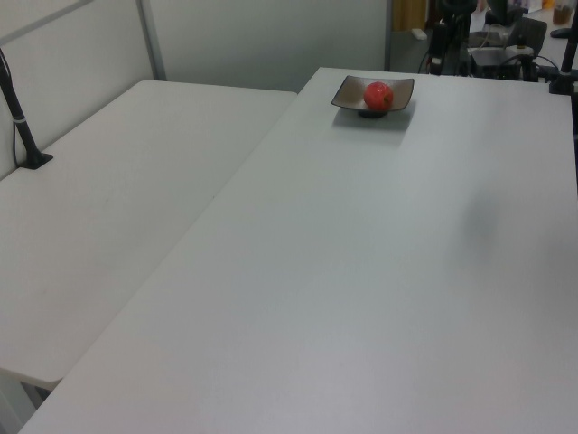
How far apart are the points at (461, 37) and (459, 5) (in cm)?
10.2
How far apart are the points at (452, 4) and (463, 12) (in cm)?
2.6
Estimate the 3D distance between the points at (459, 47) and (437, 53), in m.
0.119
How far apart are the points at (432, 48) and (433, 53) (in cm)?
1.1
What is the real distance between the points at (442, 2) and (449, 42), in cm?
7.3
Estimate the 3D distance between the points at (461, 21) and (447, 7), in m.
0.060
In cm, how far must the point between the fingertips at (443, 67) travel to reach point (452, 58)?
4.4
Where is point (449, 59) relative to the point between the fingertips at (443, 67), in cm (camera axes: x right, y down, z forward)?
2.0, -2.5, 3.1
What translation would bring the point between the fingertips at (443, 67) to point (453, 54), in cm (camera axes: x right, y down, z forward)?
2.6, -3.2, 2.1
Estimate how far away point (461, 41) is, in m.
1.110
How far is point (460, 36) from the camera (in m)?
1.096
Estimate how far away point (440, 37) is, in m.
1.018
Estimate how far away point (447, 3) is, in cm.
101.0
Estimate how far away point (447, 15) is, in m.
1.020
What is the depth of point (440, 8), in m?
1.026
